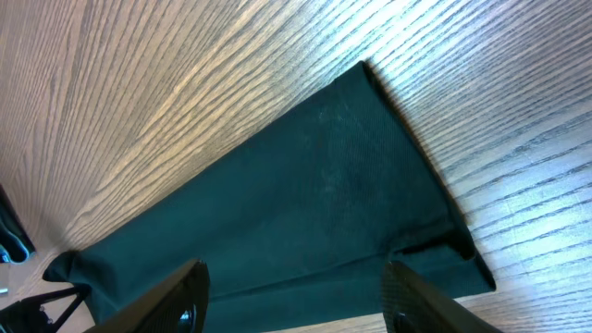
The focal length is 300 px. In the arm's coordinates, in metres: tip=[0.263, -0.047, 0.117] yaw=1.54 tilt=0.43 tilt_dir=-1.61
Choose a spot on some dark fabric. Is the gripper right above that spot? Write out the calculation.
Dark fabric: pixel (321, 203)
Where the gripper would land: (369, 154)
Offset right in the picture ≈ -0.032 m
Offset up in the picture ≈ -0.047 m
Picture right, in the arm's axes = (cos(yaw), sin(yaw)) = (cos(1.54), sin(1.54)) = (0.031, 1.000)
Picture up, in the arm's axes = (-sin(yaw), cos(yaw)) = (-1.000, 0.031)
Move = offset right * picture right + offset up * picture up = -0.032 * (0.031, 1.000) + (-0.047) * (-1.000, 0.031) = (0.046, -0.033) m
New position = tip + move = (0.263, -0.047) + (0.046, -0.033) = (0.309, -0.080) m
Distance to move = sqrt(0.046^2 + (-0.033)^2) = 0.057 m
Lined up (within 0.02 m)? 0.057 >= 0.02, so no
